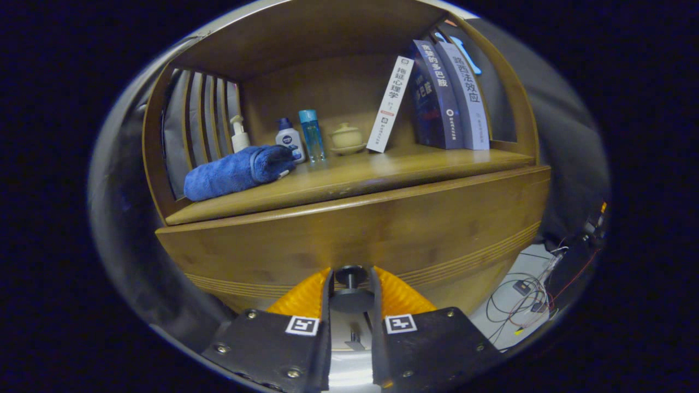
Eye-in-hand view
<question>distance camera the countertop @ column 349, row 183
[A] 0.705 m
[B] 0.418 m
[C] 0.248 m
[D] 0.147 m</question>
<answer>[D]</answer>
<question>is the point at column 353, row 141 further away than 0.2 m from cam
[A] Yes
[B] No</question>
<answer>[A]</answer>
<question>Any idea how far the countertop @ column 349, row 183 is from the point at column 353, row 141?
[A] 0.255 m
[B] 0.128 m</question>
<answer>[A]</answer>
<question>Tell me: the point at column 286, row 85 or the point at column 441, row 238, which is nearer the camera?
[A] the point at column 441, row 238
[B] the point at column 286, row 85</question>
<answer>[A]</answer>
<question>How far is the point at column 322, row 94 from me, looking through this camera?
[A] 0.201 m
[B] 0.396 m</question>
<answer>[B]</answer>
